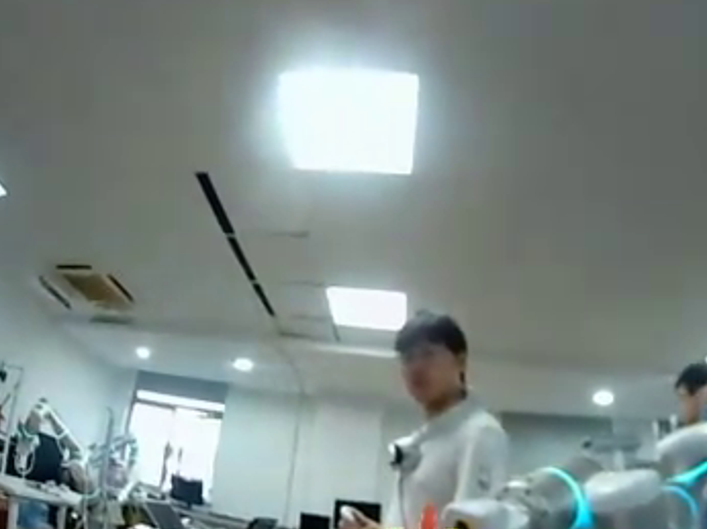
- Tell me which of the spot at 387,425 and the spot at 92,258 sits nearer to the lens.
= spot at 92,258
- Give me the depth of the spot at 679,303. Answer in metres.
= 2.61
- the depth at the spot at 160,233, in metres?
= 2.88
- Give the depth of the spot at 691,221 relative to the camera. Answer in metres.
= 1.94
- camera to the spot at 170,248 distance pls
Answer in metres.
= 3.01
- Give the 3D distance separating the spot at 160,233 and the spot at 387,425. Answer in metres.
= 3.32
